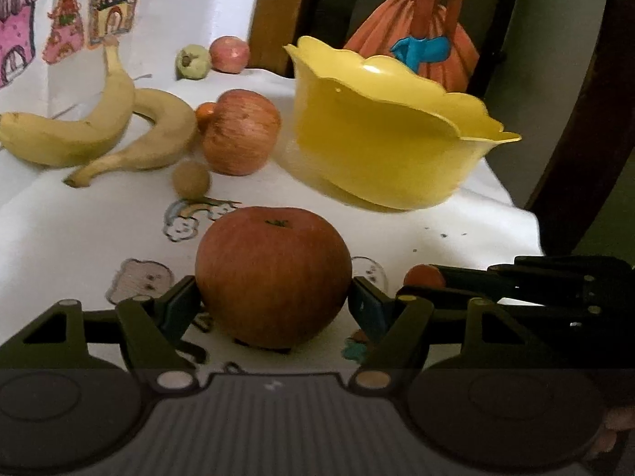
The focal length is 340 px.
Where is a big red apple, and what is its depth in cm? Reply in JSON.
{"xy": [274, 276], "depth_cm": 12.3}
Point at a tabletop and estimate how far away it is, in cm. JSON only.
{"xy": [21, 249], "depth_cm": 15.8}
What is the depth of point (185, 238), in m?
0.203
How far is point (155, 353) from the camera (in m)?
0.068
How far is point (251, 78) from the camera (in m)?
0.513
